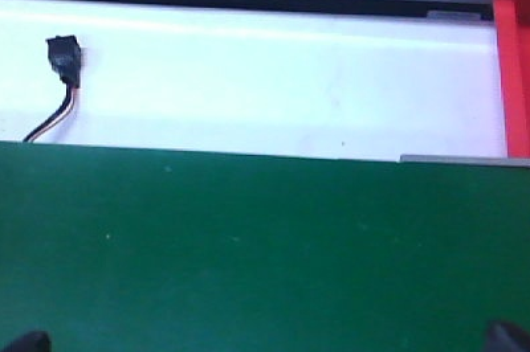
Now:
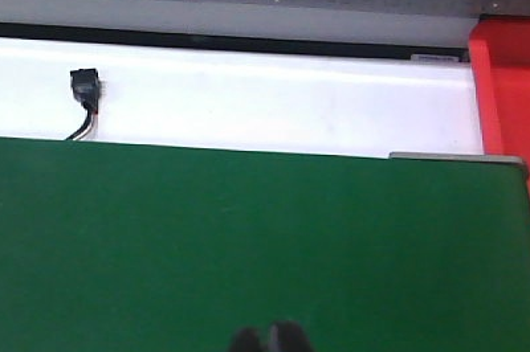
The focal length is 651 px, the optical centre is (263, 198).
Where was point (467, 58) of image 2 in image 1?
[490, 17]
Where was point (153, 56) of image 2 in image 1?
[138, 16]
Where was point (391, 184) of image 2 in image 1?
[405, 196]
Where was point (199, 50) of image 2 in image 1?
[190, 9]
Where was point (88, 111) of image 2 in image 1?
[67, 87]
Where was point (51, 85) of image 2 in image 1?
[26, 52]
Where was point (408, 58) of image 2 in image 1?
[424, 16]
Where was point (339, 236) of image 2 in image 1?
[347, 260]
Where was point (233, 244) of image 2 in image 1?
[230, 271]
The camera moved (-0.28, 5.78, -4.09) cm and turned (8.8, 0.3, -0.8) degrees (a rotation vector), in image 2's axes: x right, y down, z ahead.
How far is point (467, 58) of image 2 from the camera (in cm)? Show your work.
Same point in image 1: (490, 17)
Lens distortion: small
Corrected for the turn = (490, 17) rotated by (-8.8, -0.3, 0.8) degrees = (481, 124)
Shift in y = 124 − 58 = 66 px
Pixels from centre = 124 − 198 = -74 px
Depth = (focal length × move down − pixels from centre × move ahead) ÷ shift = (651 × 5.78 − (-74) × (-4.09)) ÷ 66 = (3762.78 − 302.66) ÷ 66 = 3460.12 ÷ 66 = 52.4 cm
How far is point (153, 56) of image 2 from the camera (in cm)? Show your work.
Same point in image 1: (138, 16)
Lens distortion: small
Corrected for the turn = (138, 16) rotated by (-8.8, -0.3, 0.8) degrees = (140, 118)
Shift in y = 118 − 56 = 62 px
Pixels from centre = 118 − 198 = -80 px
Depth = (focal length × move down − pixels from centre × move ahead) ÷ shift = (651 × 5.78 − (-80) × (-4.09)) ÷ 62 = (3762.78 − 327.2) ÷ 62 = 3435.58 ÷ 62 = 55.4 cm
